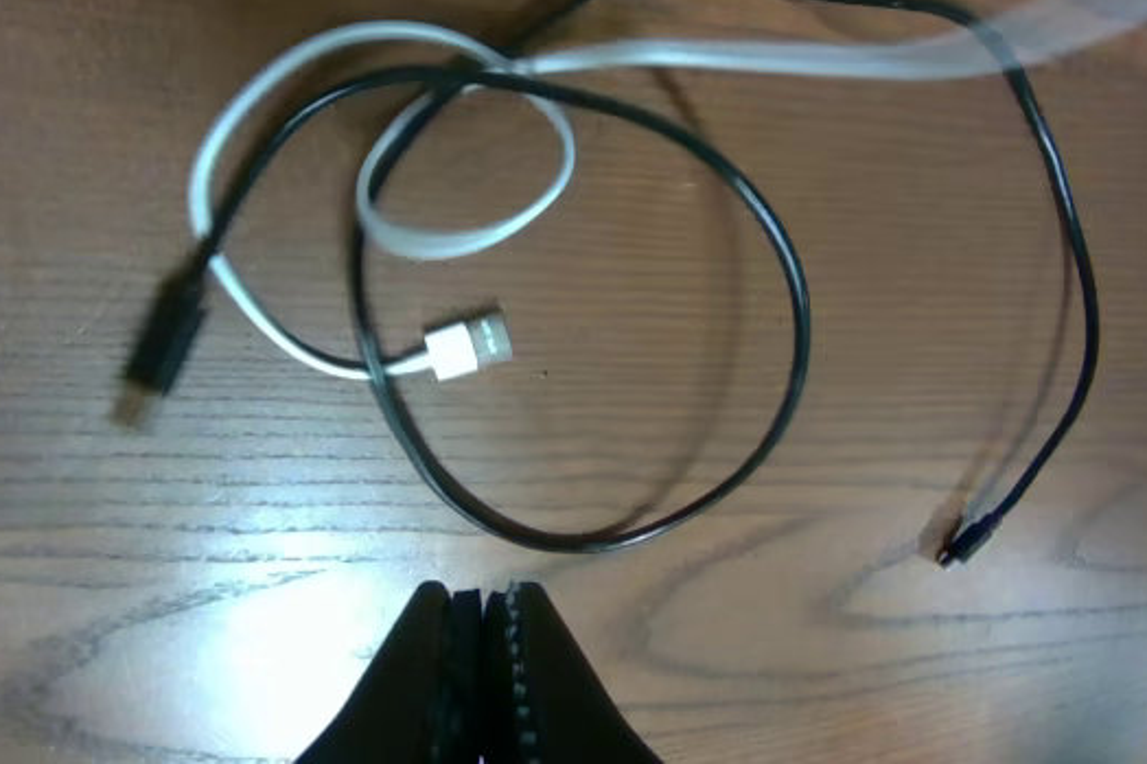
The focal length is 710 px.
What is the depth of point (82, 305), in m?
0.195
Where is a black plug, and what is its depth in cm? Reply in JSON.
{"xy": [167, 333], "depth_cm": 20.3}
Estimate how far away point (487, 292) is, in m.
0.229
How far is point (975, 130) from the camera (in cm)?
27.3
